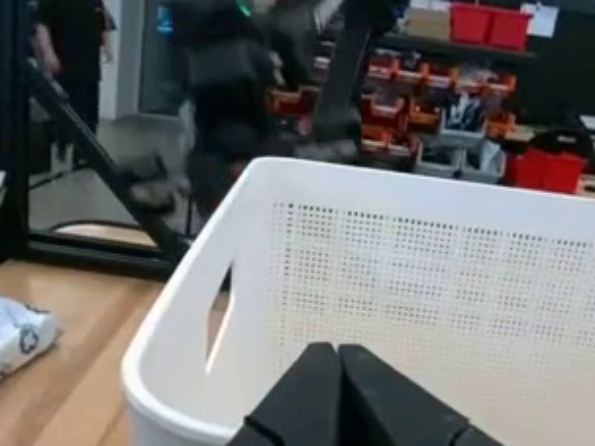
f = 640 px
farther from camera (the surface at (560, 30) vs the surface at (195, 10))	the surface at (560, 30)
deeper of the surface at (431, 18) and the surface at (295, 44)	the surface at (431, 18)
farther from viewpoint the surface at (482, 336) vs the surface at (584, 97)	the surface at (584, 97)
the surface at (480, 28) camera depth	2.23 m
